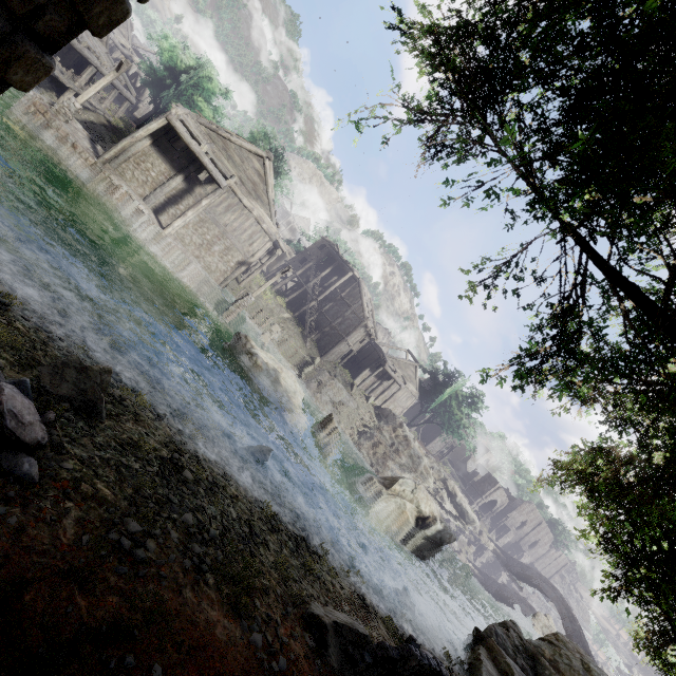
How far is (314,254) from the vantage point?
4106 cm

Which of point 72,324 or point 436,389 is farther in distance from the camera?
point 436,389

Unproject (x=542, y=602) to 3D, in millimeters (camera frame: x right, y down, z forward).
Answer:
(42026, 54405, 69500)

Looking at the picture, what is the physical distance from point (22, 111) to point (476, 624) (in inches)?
1472

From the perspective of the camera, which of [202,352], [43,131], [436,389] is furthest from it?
[436,389]

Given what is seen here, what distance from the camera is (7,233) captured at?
9.20 metres

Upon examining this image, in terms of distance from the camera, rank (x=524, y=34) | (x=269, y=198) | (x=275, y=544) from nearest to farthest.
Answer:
(x=524, y=34), (x=275, y=544), (x=269, y=198)

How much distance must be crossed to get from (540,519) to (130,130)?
8826 centimetres

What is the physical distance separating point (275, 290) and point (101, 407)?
1455 inches

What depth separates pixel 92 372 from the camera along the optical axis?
20.1 ft

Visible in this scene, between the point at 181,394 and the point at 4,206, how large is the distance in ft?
26.3

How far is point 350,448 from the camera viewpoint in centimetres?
2798

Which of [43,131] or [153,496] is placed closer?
[153,496]

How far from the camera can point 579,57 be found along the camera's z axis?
2631 millimetres

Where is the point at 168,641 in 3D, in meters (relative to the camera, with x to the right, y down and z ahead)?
(-1.70, 3.04, 3.39)

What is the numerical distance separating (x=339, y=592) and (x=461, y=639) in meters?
11.5

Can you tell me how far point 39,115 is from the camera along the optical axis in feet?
56.2

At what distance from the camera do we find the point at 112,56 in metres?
41.5

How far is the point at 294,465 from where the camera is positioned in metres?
15.6

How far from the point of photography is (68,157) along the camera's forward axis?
59.3 ft

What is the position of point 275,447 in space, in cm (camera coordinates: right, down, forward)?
(-282, 490, 1516)

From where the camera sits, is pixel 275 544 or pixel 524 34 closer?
pixel 524 34

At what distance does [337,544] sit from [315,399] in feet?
57.0
